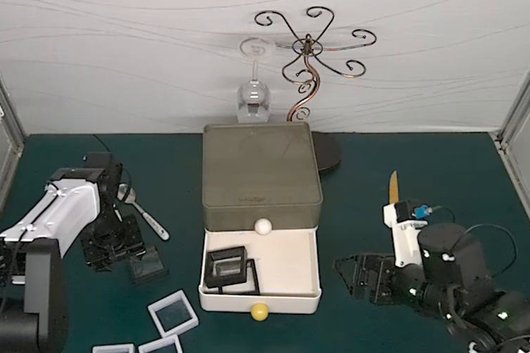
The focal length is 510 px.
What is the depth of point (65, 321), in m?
0.569
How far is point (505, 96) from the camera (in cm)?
118.5
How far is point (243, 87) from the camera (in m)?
0.976
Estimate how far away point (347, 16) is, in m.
0.999
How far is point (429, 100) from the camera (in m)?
1.194
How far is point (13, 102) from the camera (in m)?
1.176
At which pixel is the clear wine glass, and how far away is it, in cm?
(253, 102), 98.9 cm
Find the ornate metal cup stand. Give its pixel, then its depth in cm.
(309, 49), 94.6 cm
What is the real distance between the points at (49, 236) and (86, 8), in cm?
61.2
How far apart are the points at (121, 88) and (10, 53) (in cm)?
23.9
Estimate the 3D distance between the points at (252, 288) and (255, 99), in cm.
35.4
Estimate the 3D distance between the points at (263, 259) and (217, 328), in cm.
15.0
